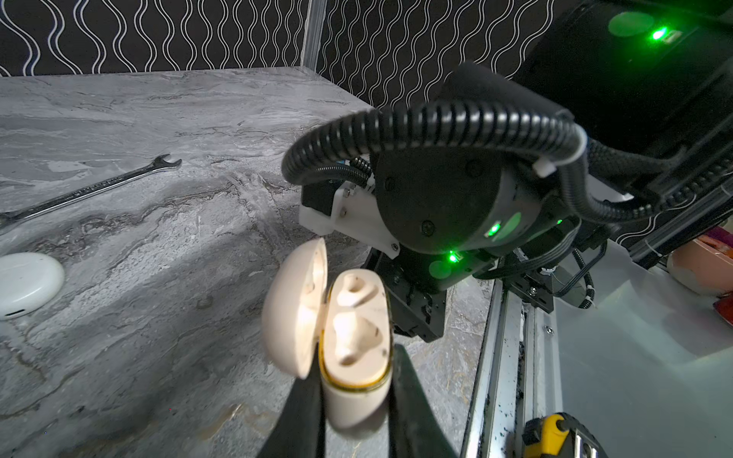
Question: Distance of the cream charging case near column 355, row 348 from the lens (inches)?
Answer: 3.0 inches

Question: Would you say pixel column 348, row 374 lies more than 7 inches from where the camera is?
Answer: no

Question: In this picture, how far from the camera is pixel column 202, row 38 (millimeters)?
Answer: 576 millimeters

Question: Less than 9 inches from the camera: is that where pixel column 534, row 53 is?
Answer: yes

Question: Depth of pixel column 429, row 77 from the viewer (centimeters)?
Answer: 69.2 centimeters

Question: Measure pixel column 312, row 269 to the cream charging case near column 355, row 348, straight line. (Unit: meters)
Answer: 0.026 meters

